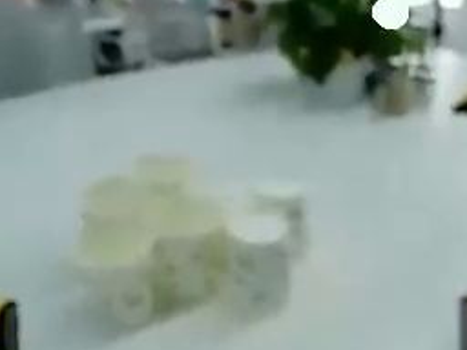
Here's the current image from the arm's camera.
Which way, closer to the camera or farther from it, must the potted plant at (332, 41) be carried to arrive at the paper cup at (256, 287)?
closer
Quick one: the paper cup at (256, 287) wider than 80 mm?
no
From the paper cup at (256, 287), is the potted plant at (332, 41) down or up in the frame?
up
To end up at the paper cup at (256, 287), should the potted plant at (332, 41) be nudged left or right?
left
